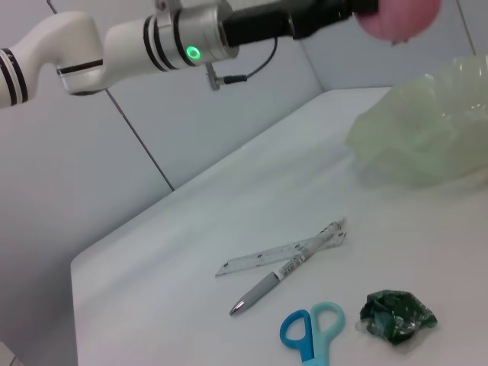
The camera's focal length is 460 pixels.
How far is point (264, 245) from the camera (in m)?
0.509
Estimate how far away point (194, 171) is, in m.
0.879
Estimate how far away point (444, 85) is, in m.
0.547
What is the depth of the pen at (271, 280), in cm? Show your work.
Actual size ~ 14.9 cm
Edges: (230, 315), (345, 219)
Size in pixels = sqrt((345 - 230)**2 + (315 - 219)**2) = 150 px
Depth = focal length * actual size / size in pixels = 460 * 14.9 / 150 = 45.7 cm
